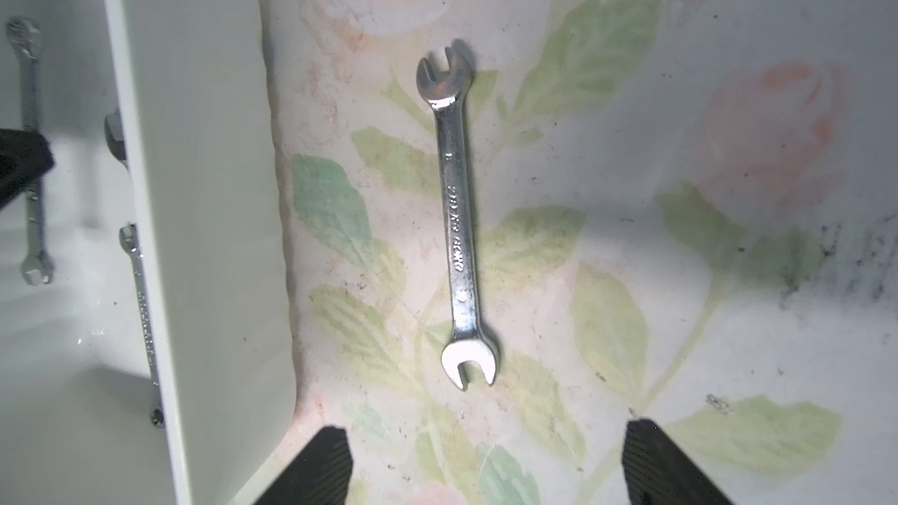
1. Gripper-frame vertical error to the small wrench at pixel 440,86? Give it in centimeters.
up 5.8
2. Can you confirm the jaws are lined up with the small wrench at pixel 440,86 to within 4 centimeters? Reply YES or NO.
NO
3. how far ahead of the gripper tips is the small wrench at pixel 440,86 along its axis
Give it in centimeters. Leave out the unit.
9.0
